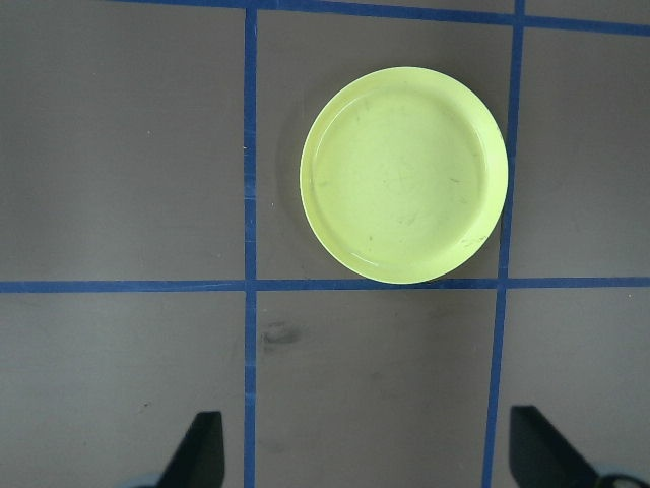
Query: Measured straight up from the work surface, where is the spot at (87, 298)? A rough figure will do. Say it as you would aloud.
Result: zero centimetres
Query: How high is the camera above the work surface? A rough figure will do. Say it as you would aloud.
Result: forty-two centimetres
